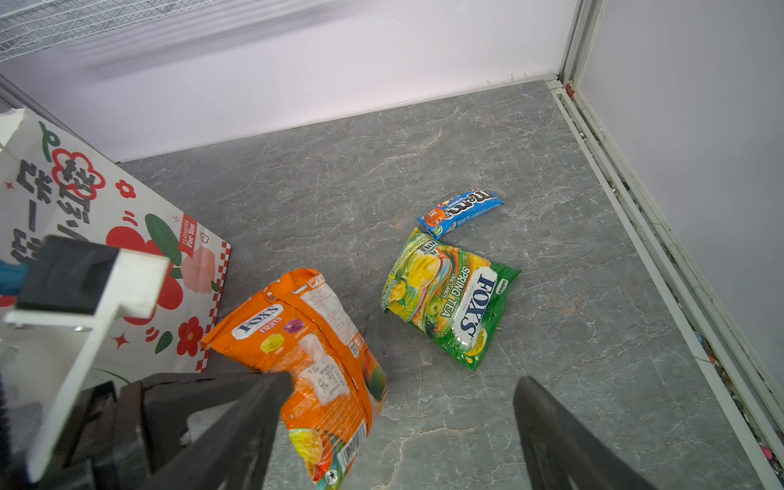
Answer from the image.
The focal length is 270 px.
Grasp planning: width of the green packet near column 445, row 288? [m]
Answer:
around 0.143 m
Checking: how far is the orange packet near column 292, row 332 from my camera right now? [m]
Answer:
around 0.215 m
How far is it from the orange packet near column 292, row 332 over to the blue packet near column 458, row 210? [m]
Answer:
around 0.266 m
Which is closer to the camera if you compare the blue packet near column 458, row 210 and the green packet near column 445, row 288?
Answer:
the green packet
